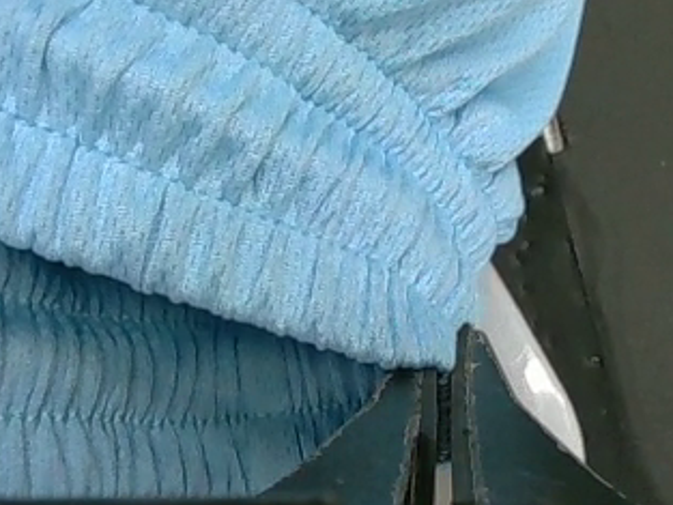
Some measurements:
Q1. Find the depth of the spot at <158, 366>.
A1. 16.0 centimetres

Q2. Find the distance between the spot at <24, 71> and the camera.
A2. 11.9 centimetres

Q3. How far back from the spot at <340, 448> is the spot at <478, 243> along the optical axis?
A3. 4.4 centimetres

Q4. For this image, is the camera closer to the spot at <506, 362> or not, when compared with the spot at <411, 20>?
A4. Nope

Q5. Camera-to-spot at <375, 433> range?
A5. 9.8 centimetres

